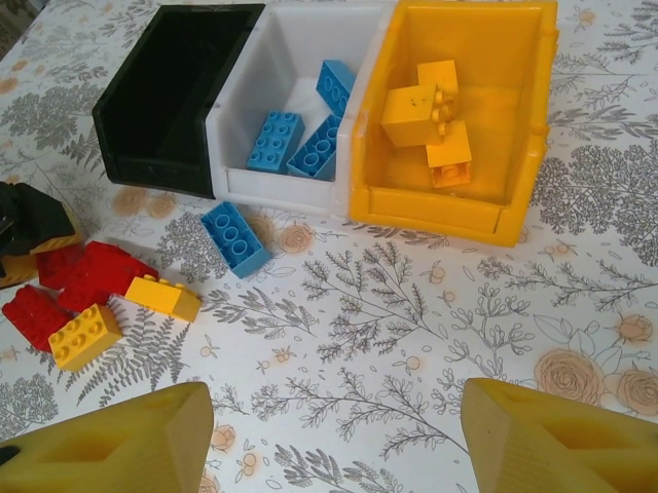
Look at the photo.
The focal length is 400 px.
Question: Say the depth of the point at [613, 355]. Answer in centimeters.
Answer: 25 cm

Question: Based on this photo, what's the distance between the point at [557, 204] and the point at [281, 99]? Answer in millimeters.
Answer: 270 mm

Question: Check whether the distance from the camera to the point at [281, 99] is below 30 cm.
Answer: no

